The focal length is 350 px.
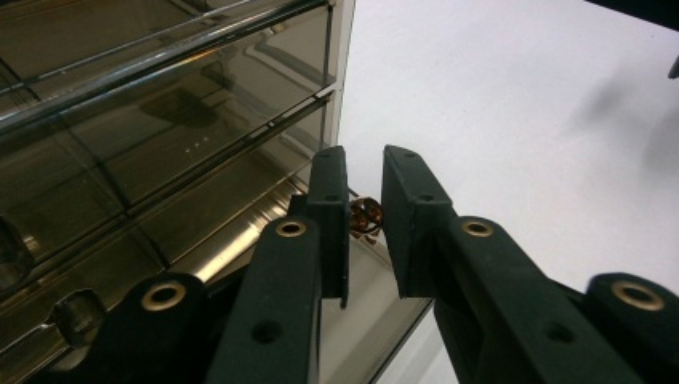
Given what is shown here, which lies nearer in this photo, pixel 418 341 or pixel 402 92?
pixel 418 341

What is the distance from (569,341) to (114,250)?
10.0cm

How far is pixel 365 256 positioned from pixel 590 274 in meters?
0.112

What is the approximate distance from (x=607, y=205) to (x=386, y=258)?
140 mm

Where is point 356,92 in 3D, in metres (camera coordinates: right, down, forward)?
(0.012, -0.071, 0.246)

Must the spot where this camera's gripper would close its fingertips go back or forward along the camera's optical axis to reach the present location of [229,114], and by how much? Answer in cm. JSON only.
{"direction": "back", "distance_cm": 1.8}

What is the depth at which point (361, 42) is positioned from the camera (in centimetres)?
28.8

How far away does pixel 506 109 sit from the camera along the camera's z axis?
9.76 inches

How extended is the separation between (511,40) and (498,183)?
0.182 meters

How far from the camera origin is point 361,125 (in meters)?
0.224

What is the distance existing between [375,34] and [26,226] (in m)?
0.287

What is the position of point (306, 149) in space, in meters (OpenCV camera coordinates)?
(-0.013, -0.017, 0.138)

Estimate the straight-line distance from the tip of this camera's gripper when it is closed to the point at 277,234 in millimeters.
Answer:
45

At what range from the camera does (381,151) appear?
0.211 metres

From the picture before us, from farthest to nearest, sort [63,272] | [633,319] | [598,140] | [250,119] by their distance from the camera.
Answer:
[598,140]
[250,119]
[63,272]
[633,319]

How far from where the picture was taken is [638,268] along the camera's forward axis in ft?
0.575

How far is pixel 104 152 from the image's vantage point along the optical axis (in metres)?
0.072

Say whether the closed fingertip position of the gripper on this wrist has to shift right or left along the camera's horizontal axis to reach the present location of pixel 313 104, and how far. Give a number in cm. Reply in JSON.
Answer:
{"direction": "left", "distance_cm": 1.9}

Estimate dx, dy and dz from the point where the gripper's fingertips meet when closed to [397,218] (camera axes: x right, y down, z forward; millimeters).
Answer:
(5, 5, -20)

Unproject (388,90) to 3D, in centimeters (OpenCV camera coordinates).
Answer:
(3.5, -7.3, 25.0)

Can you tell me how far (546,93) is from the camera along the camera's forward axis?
10.41 inches

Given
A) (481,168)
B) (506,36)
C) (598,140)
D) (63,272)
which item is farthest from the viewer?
(506,36)

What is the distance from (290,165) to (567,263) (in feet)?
0.480

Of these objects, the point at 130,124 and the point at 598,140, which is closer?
the point at 130,124

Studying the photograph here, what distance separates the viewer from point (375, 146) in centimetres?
21.3

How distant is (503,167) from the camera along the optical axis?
0.694ft

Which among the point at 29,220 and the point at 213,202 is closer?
the point at 29,220
